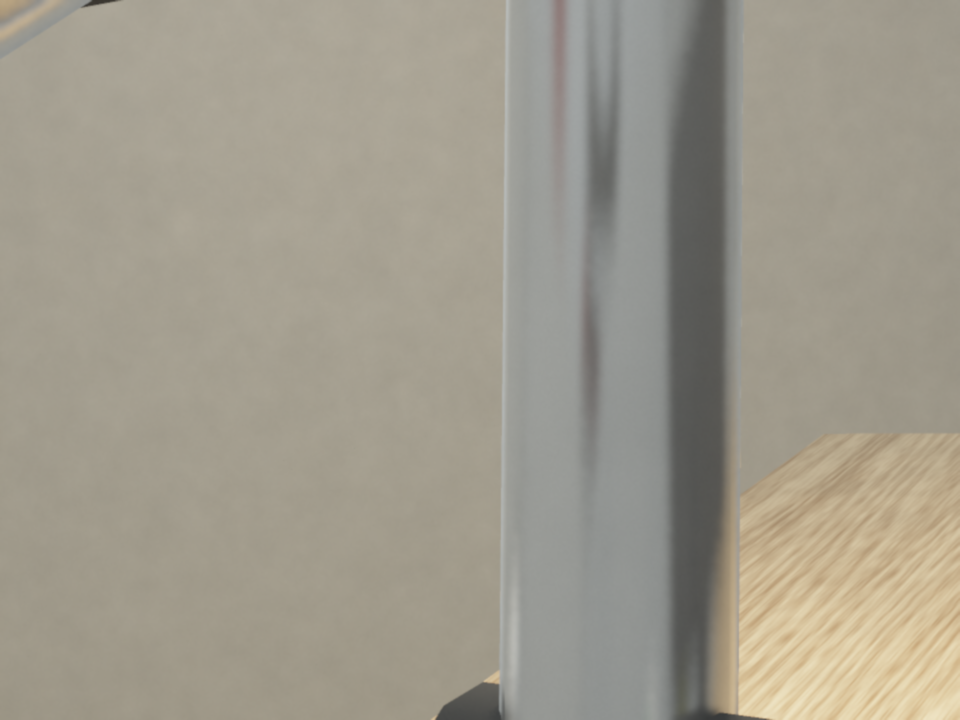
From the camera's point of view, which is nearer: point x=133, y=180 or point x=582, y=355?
point x=582, y=355
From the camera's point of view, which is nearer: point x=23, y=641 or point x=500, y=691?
point x=500, y=691
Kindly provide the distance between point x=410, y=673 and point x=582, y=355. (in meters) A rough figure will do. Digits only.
2.3
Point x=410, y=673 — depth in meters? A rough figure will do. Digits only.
2.7
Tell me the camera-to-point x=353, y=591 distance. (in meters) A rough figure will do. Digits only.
2.7
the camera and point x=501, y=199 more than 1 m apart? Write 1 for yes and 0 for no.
1
